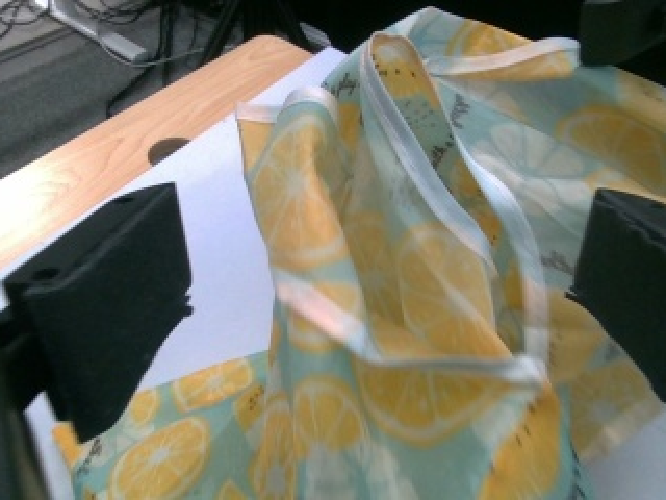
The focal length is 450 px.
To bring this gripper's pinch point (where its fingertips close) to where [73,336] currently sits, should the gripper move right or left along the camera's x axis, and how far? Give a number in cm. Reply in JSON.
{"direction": "left", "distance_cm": 4.6}

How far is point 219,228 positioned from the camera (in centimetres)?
37.8

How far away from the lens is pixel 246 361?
299 millimetres

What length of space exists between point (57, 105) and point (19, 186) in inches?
45.41

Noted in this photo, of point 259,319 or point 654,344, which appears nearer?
point 654,344

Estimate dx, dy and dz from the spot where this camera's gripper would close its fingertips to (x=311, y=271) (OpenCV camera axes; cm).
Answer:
(-1.5, 1.0, 1.5)

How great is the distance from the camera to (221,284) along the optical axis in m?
0.35

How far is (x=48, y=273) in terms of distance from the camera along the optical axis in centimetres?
6.7

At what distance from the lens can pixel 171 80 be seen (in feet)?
4.77

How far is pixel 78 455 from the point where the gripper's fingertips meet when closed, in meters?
0.24

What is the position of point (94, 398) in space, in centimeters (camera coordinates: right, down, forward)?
(-3.6, 2.3, 7.0)

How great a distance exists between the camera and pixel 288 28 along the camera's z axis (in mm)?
1413

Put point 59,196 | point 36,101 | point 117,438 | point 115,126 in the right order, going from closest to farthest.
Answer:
point 117,438
point 59,196
point 115,126
point 36,101

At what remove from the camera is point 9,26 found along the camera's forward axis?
152.1 cm

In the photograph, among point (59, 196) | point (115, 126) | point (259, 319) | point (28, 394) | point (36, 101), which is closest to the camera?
point (28, 394)

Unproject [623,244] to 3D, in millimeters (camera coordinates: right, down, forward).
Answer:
(52, -1, 79)

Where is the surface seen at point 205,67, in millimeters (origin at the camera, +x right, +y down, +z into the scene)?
(-151, -215, 538)

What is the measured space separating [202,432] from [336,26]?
4.862 ft

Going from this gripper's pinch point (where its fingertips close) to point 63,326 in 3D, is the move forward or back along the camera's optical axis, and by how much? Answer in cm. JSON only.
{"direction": "back", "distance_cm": 4.3}

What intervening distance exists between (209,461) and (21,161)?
4.137 ft

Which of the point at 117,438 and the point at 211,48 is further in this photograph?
the point at 211,48

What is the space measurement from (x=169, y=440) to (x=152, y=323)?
0.21 m

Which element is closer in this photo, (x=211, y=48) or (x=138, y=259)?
(x=138, y=259)

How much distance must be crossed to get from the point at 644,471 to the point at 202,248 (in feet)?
1.18

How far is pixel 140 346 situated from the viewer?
0.08 m

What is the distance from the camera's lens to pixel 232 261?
0.36 metres

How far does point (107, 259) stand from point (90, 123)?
146.2cm
